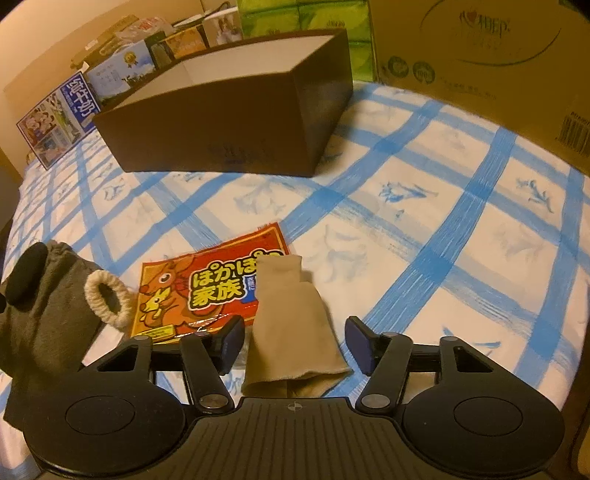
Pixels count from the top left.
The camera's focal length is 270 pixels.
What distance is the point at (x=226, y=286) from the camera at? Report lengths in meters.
Close to 0.202 meters.
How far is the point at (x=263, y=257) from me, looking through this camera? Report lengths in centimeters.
The camera is 19.7 centimeters from the point at (x=263, y=257).
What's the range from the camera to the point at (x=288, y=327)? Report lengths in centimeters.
Depth: 15.9 centimeters.
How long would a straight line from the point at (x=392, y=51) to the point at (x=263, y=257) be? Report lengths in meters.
They're about 0.409 meters apart.
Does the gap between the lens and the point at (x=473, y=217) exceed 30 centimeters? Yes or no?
No.
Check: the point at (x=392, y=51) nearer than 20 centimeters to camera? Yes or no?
No.
